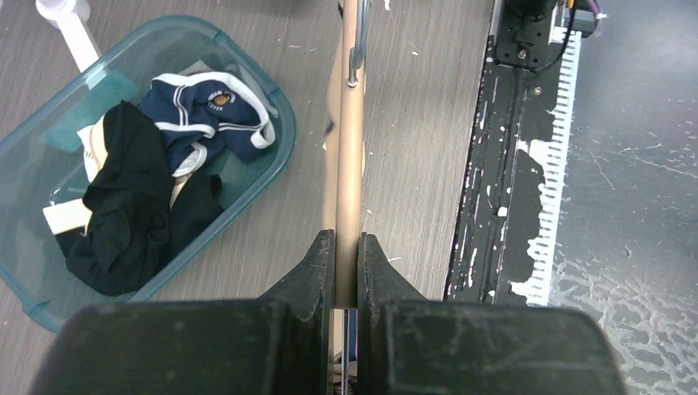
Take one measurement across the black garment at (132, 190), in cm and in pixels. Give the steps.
Real span ≈ 19.5 cm
Edges: (94, 288), (157, 128)
Span in the image = √((157 - 94)² + (288 - 128)²) = 172 px
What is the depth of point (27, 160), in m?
0.424
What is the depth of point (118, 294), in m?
0.411
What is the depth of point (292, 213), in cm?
47.3
